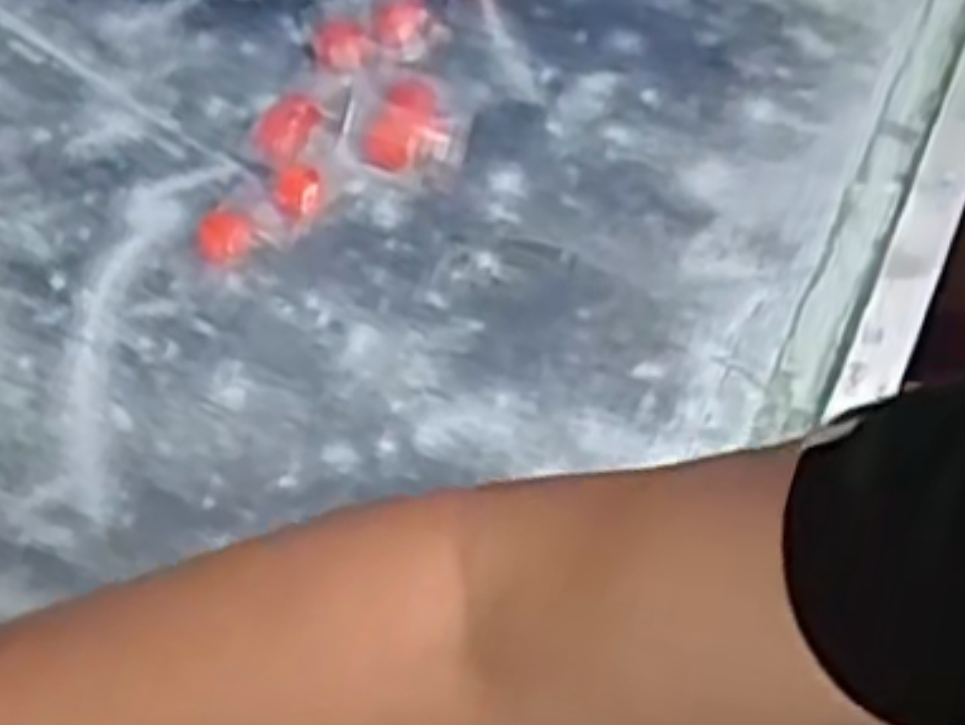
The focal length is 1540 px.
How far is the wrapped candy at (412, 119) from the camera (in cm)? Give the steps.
Edge pixels: (345, 125), (464, 125)
True span ≈ 5.3 cm
Span in the image = 464 - 345 = 119 px
Distance = focal length × true span / span in the image = 1540 × 5.3 / 119 = 68.6 cm
